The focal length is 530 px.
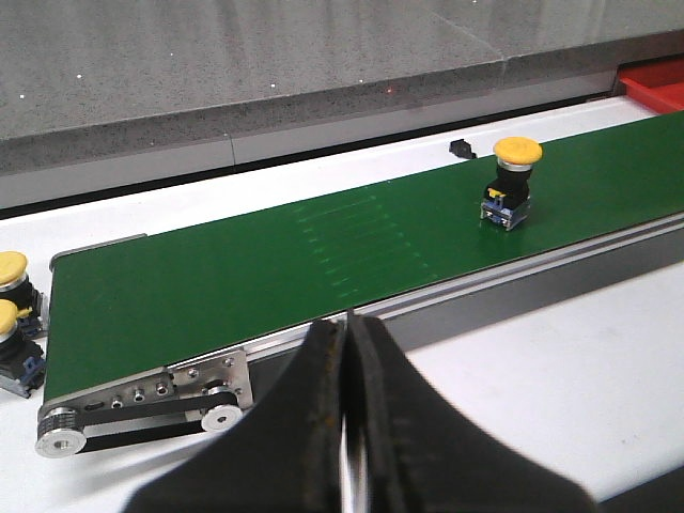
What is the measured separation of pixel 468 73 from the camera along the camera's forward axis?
0.696 metres

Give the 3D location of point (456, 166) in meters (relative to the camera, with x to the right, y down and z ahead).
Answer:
(0.118, -0.071, 0.544)

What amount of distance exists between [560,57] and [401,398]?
2.499 feet

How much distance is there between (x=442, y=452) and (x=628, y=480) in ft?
1.246

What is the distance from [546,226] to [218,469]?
451 millimetres

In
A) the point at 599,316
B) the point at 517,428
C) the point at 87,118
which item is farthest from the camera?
the point at 87,118

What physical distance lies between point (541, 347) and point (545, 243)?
3.50 inches

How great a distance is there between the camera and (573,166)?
1.782 feet

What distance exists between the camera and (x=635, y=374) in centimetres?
42.6

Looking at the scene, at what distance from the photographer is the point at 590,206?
0.492m

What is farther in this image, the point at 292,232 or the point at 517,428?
the point at 292,232

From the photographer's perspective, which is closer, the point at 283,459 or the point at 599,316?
the point at 283,459

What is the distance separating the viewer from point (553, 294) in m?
0.482

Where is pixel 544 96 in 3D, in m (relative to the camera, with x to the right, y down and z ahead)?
(0.296, -0.203, 0.780)

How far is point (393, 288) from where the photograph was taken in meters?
0.409

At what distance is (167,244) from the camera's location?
0.457m

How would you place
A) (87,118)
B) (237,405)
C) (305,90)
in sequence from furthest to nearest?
(305,90) → (87,118) → (237,405)

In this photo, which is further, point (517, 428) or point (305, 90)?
point (305, 90)

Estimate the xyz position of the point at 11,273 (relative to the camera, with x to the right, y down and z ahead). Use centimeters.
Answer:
(-26.9, 3.1, 43.1)

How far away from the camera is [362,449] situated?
89 millimetres

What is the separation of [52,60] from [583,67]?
2.428 feet

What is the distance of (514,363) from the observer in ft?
1.430

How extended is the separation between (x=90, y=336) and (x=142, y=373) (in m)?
0.058
